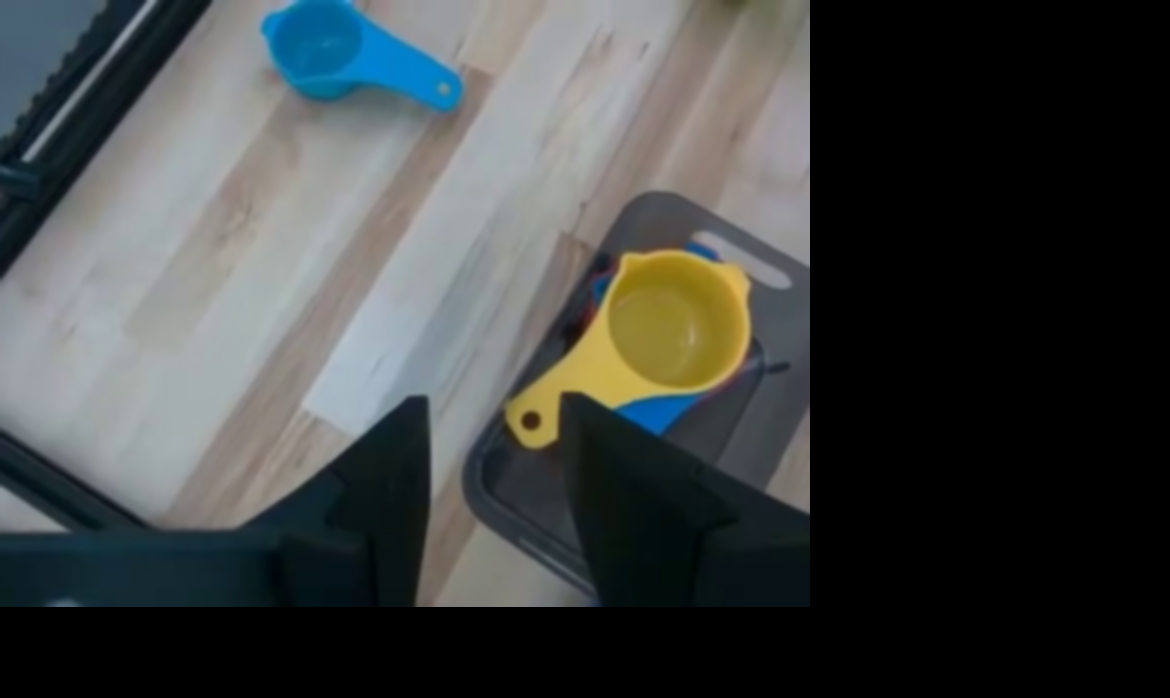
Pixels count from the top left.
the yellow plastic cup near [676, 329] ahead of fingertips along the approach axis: 227 mm
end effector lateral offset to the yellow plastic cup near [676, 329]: 133 mm right
